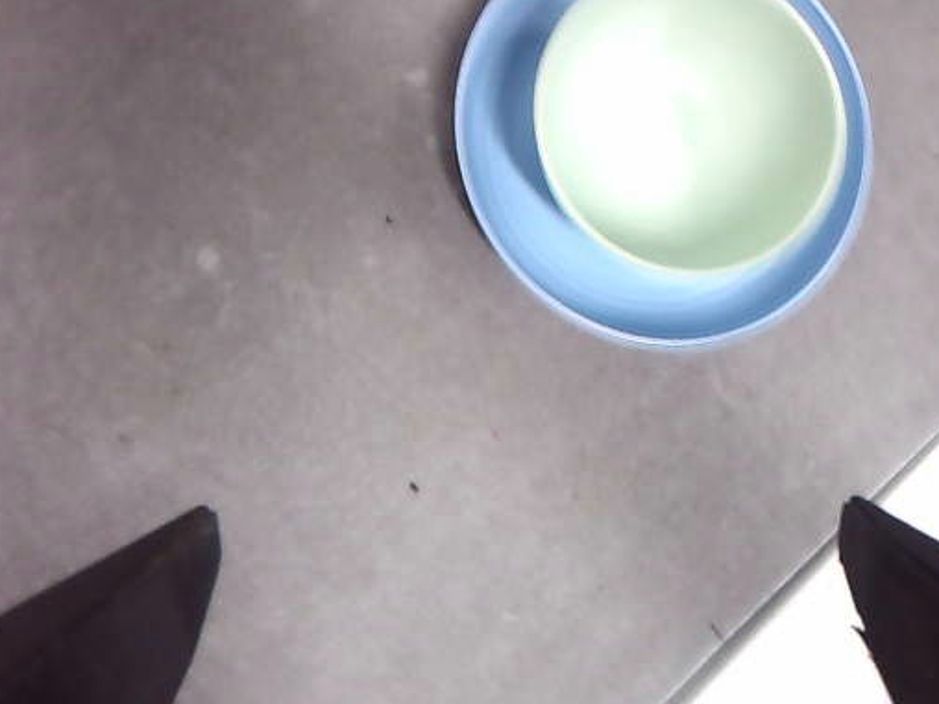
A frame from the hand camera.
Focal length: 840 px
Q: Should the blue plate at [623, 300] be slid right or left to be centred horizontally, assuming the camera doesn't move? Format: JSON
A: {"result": "left"}
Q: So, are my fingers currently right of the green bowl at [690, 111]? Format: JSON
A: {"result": false}
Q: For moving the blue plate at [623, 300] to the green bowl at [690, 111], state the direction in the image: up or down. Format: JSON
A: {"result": "up"}
